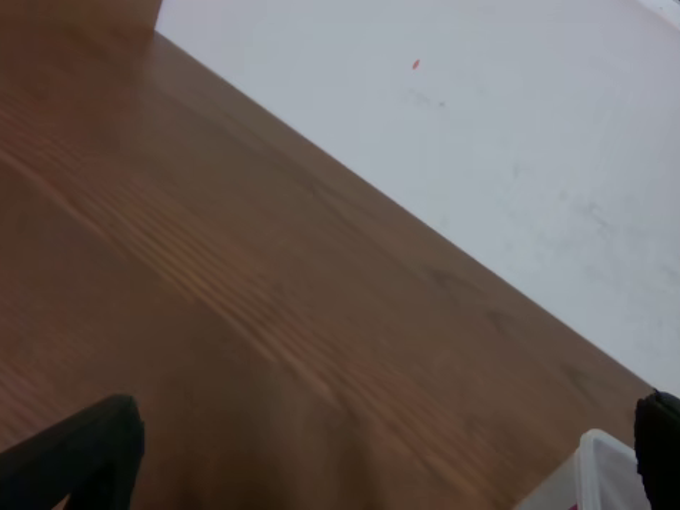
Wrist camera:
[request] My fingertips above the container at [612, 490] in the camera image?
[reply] Yes.
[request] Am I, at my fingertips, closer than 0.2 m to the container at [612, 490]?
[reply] No.
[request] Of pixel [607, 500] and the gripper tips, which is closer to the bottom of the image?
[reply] Pixel [607, 500].
